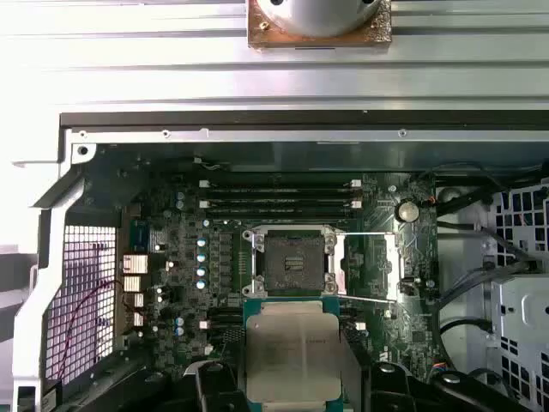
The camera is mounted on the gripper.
is the coin battery at [407, 211] further away than 60 centimetres from cam
=> no
Could you tell me how far apart pixel [396, 38] and the coin battery at [407, 211] really are?
=> approximately 19.5 centimetres
Which is the more faraway one, pixel [38, 257] or pixel [524, 85]?
=> pixel [524, 85]
depth of pixel [493, 376]
=> approximately 33.9 centimetres
Pixel [180, 90] to pixel [314, 21], how far?
=> approximately 15.8 centimetres
Of pixel [175, 396] and pixel [396, 38], which one is farther from the camera?
=> pixel [396, 38]
From where this photo was taken, how far away is pixel [314, 21]?
=> approximately 34.5 centimetres
